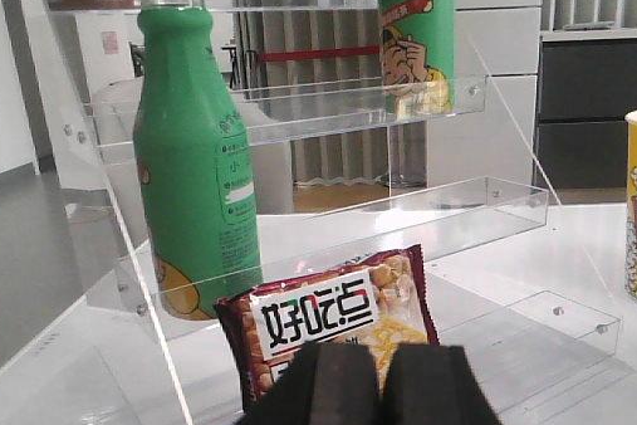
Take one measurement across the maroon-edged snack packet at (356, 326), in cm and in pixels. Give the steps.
Real size ≈ 12.9 cm
Edge pixels: (235, 359), (426, 308)
Apparent size = √((426 − 235)² + (359 − 308)²) = 198 px
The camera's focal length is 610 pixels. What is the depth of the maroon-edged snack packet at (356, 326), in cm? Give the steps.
Depth = focal length × real size ÷ apparent size = 610 × 12.9 ÷ 198 = 39.7 cm
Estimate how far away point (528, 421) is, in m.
0.439
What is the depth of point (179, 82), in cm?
34.4
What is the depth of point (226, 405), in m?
0.473
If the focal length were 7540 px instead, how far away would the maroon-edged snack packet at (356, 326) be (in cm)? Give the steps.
Depth = focal length × real size ÷ apparent size = 7540 × 12.9 ÷ 198 = 491.2 cm
